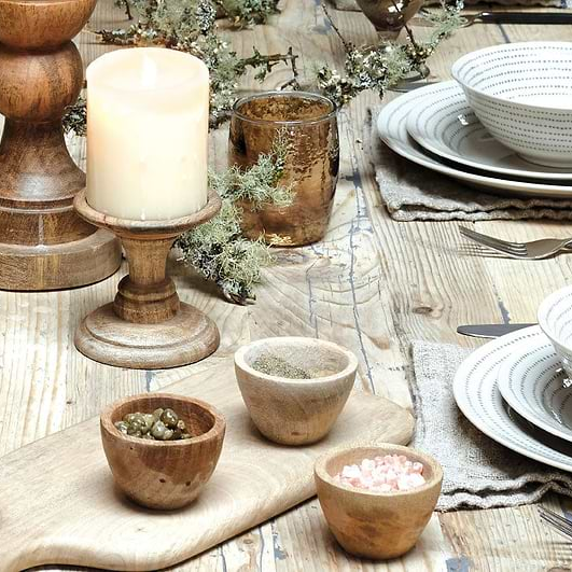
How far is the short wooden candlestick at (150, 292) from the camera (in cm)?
174.3
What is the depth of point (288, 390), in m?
1.597
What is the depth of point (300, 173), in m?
1.919
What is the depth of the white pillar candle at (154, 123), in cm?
169.8
